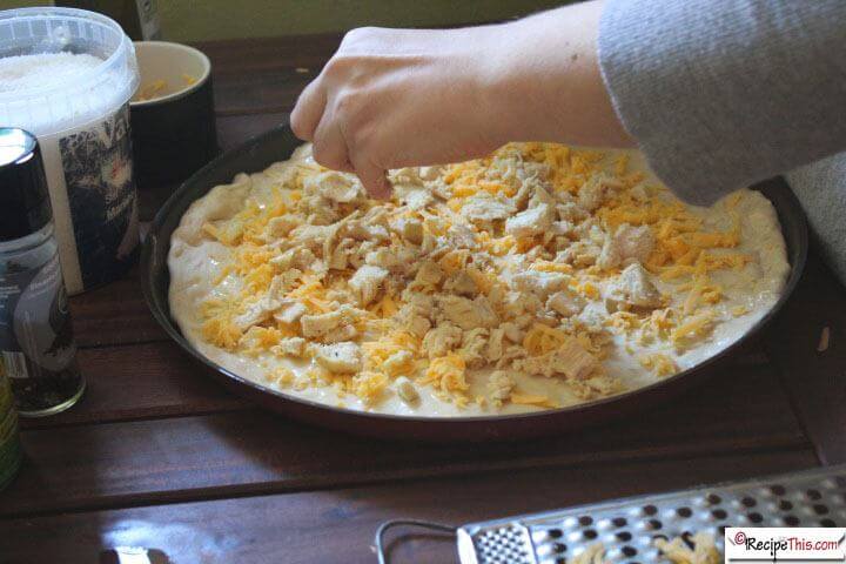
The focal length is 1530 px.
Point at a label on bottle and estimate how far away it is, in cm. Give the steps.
Position in the image: (101, 199)
Edge pixels: (99, 123), (106, 281)
Apparent span = √((106 − 99)² + (281 − 123)²) = 158 px
Physical span ≈ 8.2 cm
Depth = focal length × physical span / apparent span = 1530 × 8.2 / 158 = 79.4 cm
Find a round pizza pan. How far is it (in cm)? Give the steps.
Position in the image: (423, 424)
Edge pixels: (146, 288), (719, 368)
Apparent span = √((719 − 146)² + (368 − 288)²) = 579 px
Physical span ≈ 26.8 cm
Depth = focal length × physical span / apparent span = 1530 × 26.8 / 579 = 70.8 cm
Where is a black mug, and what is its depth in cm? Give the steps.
Position in the image: (172, 114)
Edge pixels: (169, 183), (174, 44)
Apparent span = √((174 − 169)² + (183 − 44)²) = 139 px
Physical span ≈ 8.2 cm
Depth = focal length × physical span / apparent span = 1530 × 8.2 / 139 = 90.3 cm
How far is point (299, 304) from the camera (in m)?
0.764
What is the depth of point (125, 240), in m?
0.823
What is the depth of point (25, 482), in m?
0.699
